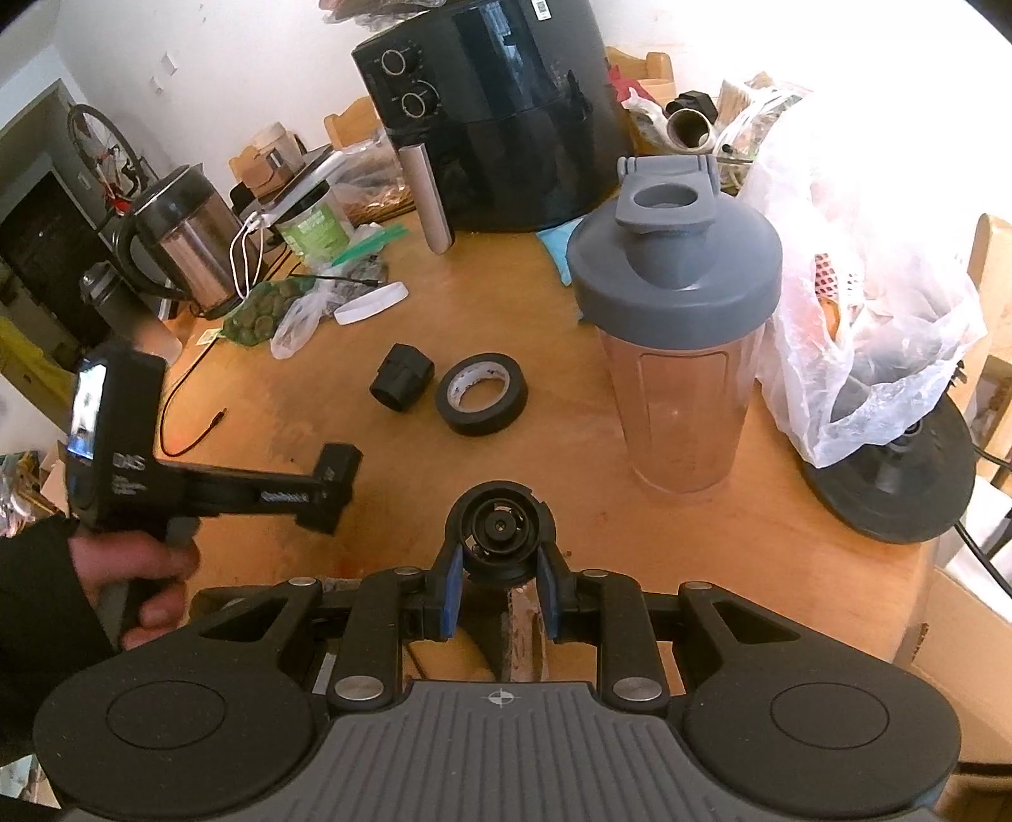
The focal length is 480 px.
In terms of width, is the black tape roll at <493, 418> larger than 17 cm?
no

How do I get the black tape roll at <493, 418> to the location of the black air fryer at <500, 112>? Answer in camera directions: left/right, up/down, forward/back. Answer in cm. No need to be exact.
right 1 cm, then up 31 cm, then forward 4 cm

